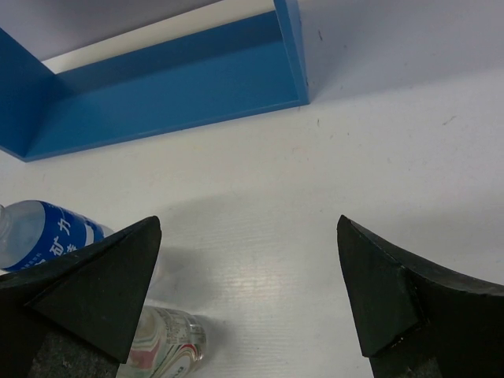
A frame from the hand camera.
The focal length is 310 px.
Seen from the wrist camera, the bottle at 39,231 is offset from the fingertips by 0.169 meters left.
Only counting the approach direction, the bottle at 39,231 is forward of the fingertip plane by 0.046 meters.
